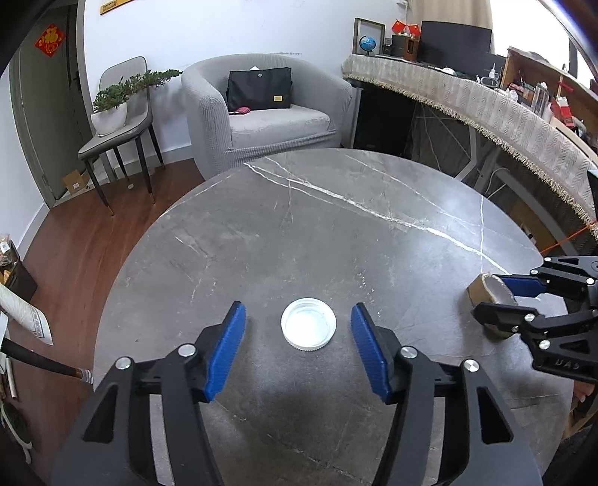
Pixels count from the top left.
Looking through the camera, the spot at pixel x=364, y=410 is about 10cm away.
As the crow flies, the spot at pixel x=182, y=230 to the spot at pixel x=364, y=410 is 19cm.
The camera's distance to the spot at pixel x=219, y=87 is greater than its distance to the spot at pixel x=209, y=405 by 82cm.
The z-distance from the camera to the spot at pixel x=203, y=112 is 63cm.
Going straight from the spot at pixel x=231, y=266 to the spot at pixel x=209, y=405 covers 10cm.
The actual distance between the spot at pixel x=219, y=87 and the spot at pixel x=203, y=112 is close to 48cm.
